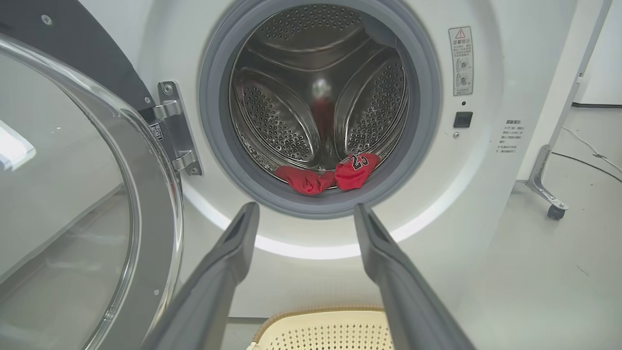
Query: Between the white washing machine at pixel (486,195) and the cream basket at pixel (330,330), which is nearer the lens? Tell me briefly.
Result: Looks like the white washing machine.
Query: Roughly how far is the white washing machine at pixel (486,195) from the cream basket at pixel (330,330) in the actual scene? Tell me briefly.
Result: They're about 14.7 in apart.
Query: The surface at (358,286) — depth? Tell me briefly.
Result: 18.7 in from the camera.
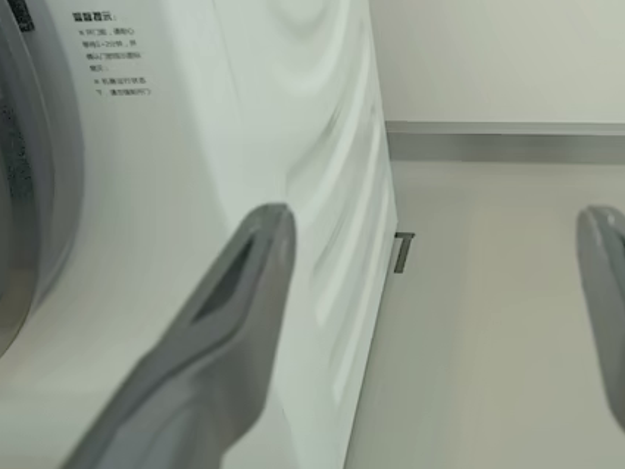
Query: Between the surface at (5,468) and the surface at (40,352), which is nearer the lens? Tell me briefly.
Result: Looks like the surface at (40,352).
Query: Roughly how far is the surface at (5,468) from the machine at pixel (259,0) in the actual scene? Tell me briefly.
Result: They're about 16.7 in apart.
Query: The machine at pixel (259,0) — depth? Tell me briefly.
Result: 18.3 in from the camera.
